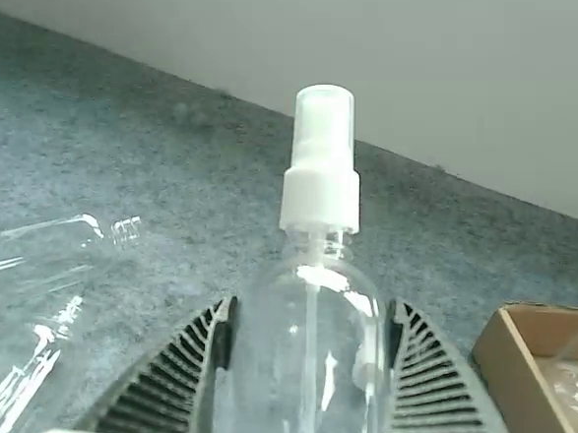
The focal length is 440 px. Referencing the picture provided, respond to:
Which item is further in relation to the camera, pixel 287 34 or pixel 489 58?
pixel 287 34

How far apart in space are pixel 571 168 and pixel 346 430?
39.9 centimetres

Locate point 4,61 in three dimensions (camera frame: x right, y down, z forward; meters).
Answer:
(-0.294, -0.160, 0.465)

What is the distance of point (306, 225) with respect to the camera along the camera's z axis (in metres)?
0.114

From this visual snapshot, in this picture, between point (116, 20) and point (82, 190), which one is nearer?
point (82, 190)

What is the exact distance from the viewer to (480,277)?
328 millimetres

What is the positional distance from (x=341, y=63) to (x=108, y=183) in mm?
244

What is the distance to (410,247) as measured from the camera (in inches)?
13.43

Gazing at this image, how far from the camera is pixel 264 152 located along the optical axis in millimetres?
416

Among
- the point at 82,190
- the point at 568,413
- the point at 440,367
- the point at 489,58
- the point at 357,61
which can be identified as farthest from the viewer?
the point at 357,61

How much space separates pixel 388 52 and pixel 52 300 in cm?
33.9

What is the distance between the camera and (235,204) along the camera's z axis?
34.5 centimetres

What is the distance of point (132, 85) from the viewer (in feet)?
1.556

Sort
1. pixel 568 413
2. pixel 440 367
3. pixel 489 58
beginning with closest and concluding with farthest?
pixel 440 367 < pixel 568 413 < pixel 489 58

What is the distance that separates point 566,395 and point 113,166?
347 millimetres

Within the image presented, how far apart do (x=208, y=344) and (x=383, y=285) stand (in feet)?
0.722

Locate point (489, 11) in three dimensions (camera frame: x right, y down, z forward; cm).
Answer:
(16.3, -16.6, 36.1)

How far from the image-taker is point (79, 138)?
1.238 ft

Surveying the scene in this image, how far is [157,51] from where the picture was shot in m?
0.508

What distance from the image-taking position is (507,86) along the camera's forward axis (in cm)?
38.4

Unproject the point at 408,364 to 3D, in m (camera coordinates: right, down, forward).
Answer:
(0.026, 0.033, 0.097)

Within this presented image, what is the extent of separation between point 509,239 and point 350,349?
32.0 centimetres

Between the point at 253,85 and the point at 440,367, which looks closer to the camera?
the point at 440,367
